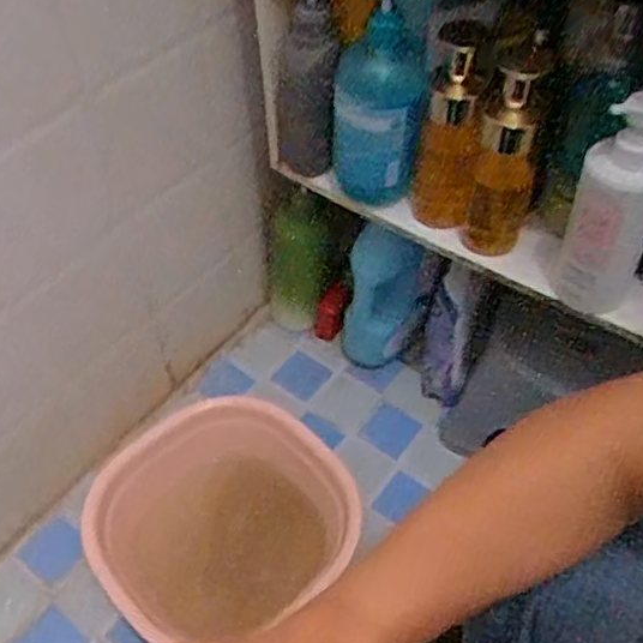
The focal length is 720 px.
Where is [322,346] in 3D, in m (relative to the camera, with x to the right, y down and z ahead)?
(0.001, 0.038, 1.116)

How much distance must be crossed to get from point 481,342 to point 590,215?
0.25 metres

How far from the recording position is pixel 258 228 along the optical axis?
0.97 metres

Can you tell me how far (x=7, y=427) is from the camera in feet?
2.62

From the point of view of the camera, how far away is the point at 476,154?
2.164 feet

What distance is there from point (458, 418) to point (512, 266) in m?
0.31

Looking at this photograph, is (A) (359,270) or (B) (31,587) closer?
(B) (31,587)

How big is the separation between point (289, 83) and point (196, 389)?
1.639 feet

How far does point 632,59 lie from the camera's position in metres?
0.59

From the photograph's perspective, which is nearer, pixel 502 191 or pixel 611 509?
pixel 611 509

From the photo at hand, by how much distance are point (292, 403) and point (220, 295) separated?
0.635ft

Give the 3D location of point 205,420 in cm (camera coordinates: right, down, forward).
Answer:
(-14.3, 12.2, 88.9)

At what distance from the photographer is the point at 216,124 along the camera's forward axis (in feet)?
2.73

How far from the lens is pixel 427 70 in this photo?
0.66m

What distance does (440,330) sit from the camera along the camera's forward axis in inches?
40.31

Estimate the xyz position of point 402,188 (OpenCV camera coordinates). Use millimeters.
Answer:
(85, -138, 754)

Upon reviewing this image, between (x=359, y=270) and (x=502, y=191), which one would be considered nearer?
(x=502, y=191)

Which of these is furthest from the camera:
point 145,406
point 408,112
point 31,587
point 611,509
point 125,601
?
point 145,406

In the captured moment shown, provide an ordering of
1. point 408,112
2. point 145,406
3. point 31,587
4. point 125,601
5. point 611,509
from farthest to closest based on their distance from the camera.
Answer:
point 145,406
point 31,587
point 125,601
point 408,112
point 611,509

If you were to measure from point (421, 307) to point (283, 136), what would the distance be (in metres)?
0.33

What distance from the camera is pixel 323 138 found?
0.77m

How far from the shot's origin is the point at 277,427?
2.918 feet

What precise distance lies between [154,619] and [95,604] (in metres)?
0.14
